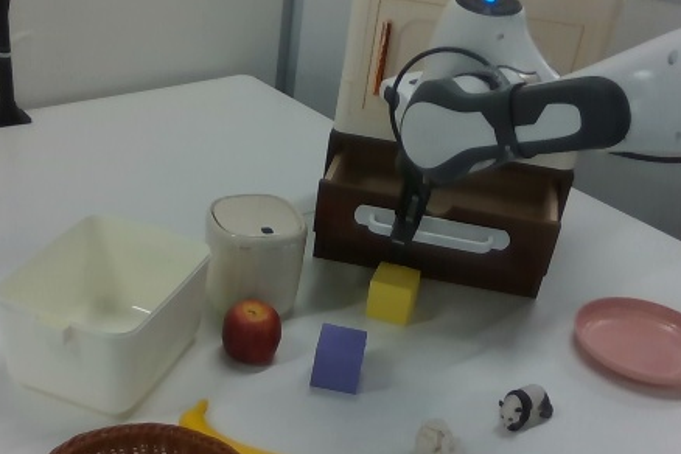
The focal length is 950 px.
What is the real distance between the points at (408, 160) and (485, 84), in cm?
19.7
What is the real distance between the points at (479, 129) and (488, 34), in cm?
14.0
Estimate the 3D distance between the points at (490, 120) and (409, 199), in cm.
27.9
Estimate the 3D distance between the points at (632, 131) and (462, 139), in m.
0.16
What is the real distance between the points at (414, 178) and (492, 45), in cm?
20.0
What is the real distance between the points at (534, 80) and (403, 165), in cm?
21.3
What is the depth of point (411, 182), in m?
1.12
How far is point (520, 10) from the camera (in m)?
0.96
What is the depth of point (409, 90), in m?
1.08
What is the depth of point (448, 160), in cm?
91.2
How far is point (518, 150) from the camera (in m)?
0.85
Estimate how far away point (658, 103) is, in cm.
75.2
